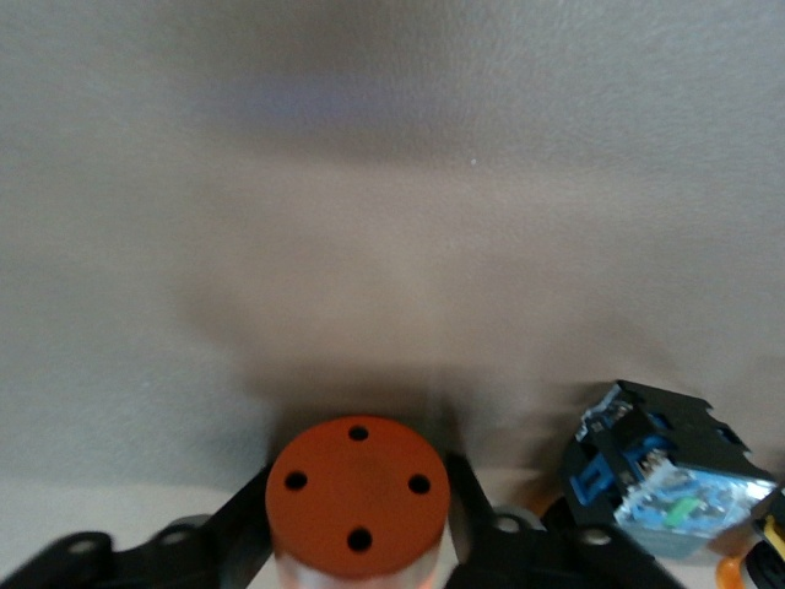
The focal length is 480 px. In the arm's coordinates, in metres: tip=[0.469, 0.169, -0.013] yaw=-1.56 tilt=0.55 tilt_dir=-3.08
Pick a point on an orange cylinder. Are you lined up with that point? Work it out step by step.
Orange cylinder: pixel (358, 487)
Spot straight below the gripper: (366, 479)
Error right in the image ~ 0.001 m
Error up in the image ~ 0.039 m
Image right, in the arm's axes = (cos(yaw), sin(yaw)) = (cos(-1.56), sin(-1.56)) = (0.011, -1.000)
Image up, in the arm's axes = (-sin(yaw), cos(yaw)) = (1.000, 0.011)
Move = error right * image right + error up * image up = 0.001 * (0.011, -1.000) + 0.039 * (1.000, 0.011) = (0.039, -0.001) m
New position = tip + move = (0.469, 0.169) + (0.039, -0.001) = (0.508, 0.168) m
Length of the move = sqrt(0.039**2 + (-0.001)**2) = 0.039 m
Lined up (within 0.02 m)? 0.039 >= 0.02, so no
